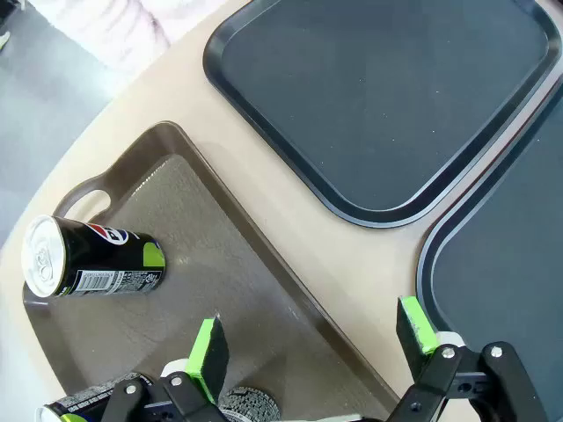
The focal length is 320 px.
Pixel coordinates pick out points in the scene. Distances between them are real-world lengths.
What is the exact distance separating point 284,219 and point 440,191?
127mm

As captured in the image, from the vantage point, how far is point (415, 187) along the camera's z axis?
234mm

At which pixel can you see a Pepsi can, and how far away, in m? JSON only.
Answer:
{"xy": [88, 260], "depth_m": 0.173}

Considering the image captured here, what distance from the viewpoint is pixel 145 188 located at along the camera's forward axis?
0.921 ft

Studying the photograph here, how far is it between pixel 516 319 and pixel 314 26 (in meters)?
0.322

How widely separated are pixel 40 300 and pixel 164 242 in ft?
0.647

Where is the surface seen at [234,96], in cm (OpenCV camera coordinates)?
(-4.3, -10.9, 27.7)

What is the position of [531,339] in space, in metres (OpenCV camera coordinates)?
(0.213, 0.106, 0.196)

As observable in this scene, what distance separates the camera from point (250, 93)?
27.4cm

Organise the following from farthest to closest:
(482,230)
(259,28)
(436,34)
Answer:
(259,28), (436,34), (482,230)

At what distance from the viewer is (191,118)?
286mm

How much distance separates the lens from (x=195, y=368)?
3.65 inches

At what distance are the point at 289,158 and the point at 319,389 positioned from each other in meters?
0.188

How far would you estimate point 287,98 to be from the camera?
0.873 feet

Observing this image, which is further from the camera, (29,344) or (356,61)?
(29,344)

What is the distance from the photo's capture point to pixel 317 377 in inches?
9.01

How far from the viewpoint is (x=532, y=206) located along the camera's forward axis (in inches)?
8.30
